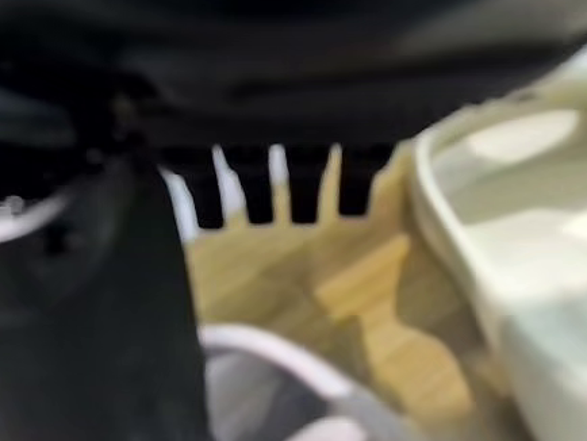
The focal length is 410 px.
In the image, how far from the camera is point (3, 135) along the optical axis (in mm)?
57

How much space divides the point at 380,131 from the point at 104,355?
0.190 ft

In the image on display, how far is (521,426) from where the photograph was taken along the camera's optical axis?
151 mm

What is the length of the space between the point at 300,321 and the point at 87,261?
211 millimetres

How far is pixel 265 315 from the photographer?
266 millimetres

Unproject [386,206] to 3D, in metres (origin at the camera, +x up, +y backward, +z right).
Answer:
(0.009, -0.258, 0.058)

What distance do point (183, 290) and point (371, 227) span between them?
0.628 ft

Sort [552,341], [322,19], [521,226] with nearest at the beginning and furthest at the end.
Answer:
[322,19] < [552,341] < [521,226]

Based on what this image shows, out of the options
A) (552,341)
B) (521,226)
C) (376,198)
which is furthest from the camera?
(376,198)

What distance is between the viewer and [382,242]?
26.1 cm

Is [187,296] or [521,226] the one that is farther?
[521,226]

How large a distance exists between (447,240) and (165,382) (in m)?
0.133

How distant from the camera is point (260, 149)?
3.72 inches

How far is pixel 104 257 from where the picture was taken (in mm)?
62

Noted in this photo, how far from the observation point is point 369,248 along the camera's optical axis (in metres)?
0.262

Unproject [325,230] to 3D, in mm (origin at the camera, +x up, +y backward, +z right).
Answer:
(-7, -260, 20)

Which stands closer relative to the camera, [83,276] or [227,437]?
[83,276]

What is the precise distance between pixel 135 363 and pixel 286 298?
0.196m

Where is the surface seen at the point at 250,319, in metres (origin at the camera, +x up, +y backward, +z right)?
(-0.065, -0.265, -0.028)

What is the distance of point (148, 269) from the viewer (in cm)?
7.1

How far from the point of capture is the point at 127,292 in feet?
0.222

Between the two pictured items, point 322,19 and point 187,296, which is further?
point 187,296

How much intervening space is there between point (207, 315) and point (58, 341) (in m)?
0.208
